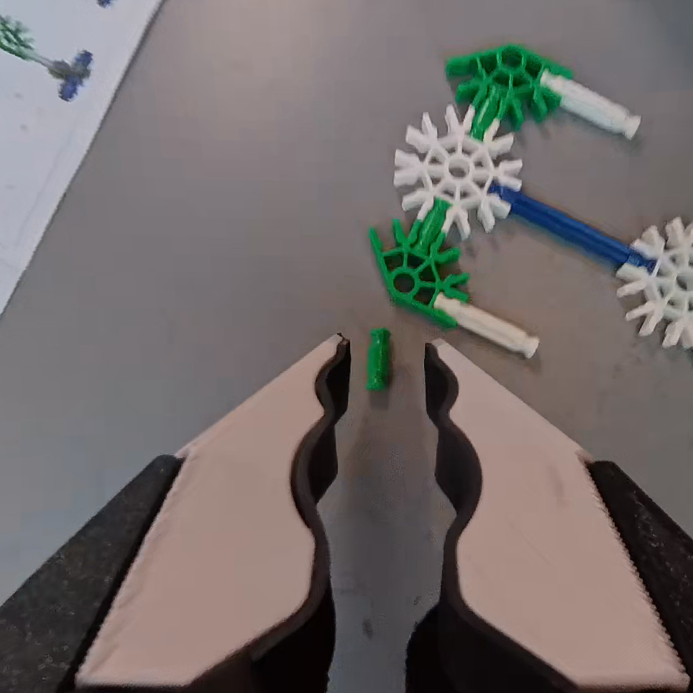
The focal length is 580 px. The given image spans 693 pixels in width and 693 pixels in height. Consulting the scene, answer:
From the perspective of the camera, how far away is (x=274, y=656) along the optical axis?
6.5 centimetres

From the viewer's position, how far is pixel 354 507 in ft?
0.546

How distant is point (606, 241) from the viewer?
17.2cm

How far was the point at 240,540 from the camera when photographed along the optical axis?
0.261 ft

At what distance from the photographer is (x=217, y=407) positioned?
6.82 inches

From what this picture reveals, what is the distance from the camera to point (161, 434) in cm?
17.2

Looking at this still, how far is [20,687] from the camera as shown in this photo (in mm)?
62

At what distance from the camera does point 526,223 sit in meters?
0.180

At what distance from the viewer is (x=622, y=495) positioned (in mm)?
84
